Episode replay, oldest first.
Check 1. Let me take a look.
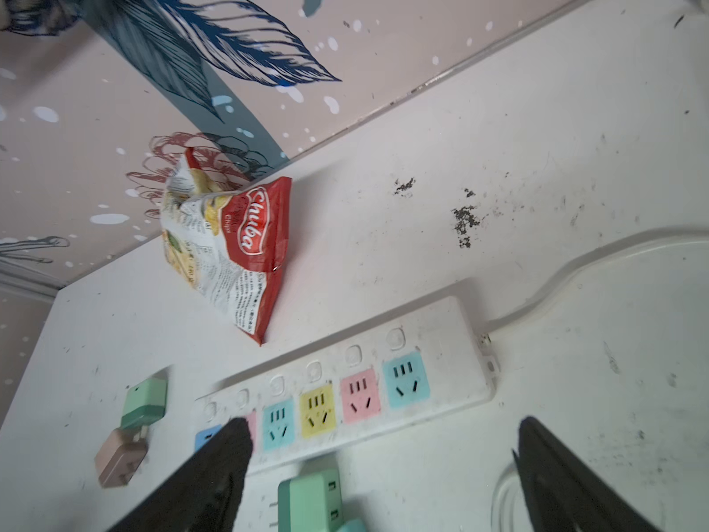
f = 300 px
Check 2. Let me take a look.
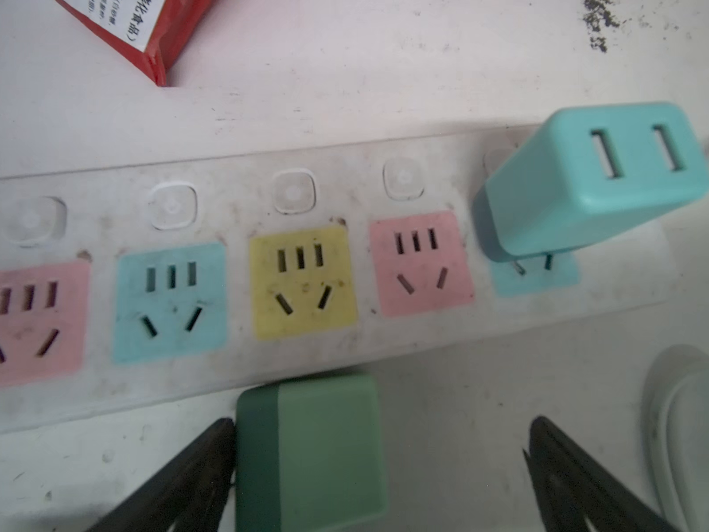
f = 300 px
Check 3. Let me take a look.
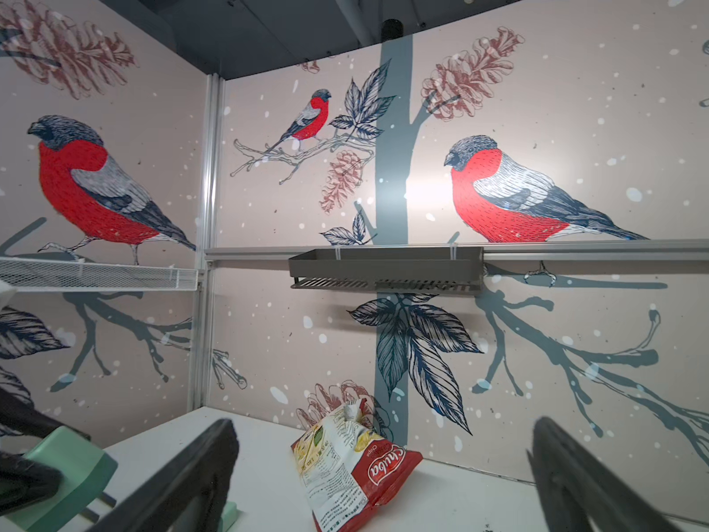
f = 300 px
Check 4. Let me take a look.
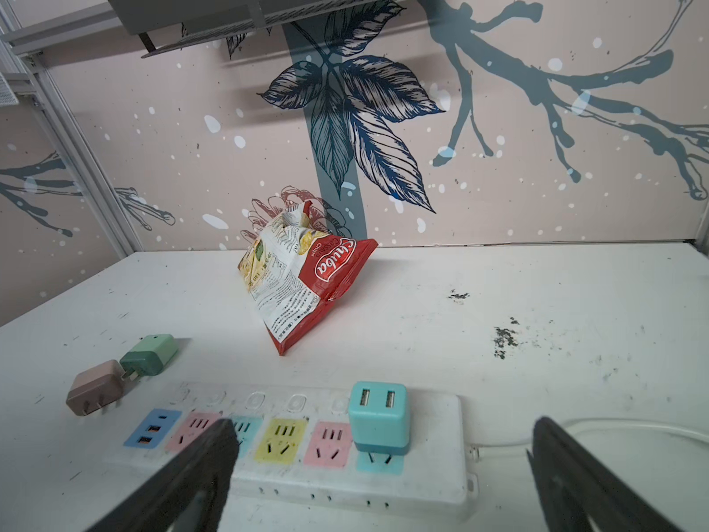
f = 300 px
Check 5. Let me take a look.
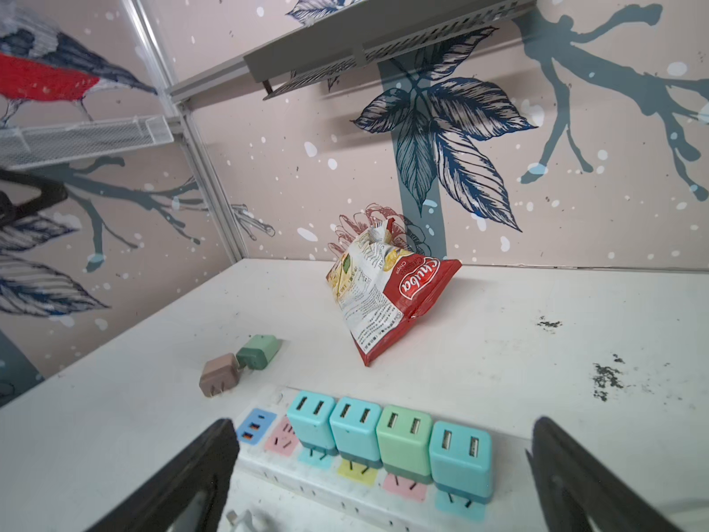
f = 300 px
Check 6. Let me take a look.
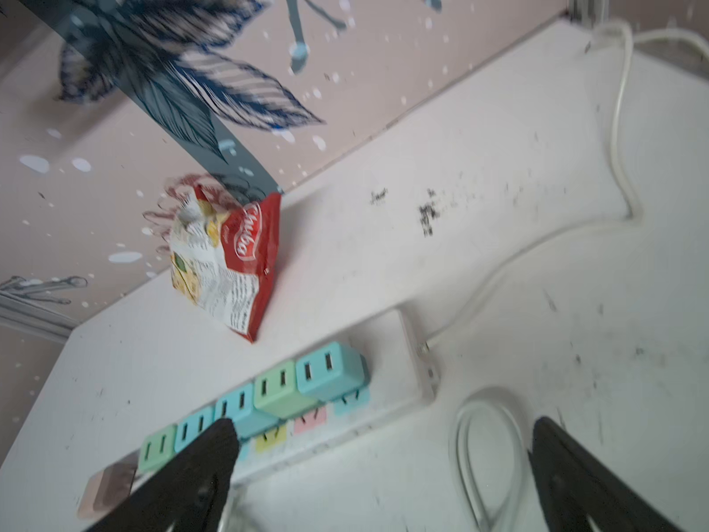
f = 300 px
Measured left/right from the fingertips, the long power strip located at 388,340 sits 0.6 centimeters right.
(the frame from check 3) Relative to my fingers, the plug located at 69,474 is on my left.
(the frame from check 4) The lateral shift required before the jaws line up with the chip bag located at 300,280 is 11.2 centimeters left.
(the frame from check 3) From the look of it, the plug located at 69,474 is 18.5 centimeters from the camera.
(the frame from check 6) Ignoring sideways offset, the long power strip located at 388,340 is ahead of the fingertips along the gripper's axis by 13.9 centimeters.
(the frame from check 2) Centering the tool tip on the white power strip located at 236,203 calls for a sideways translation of 5.2 centimeters left.
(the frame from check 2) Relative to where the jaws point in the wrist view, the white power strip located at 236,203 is 5.7 centimeters up.
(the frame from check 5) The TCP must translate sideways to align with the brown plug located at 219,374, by 21.6 centimeters left.
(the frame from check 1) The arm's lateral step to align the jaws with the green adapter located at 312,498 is 5.4 centimeters left.
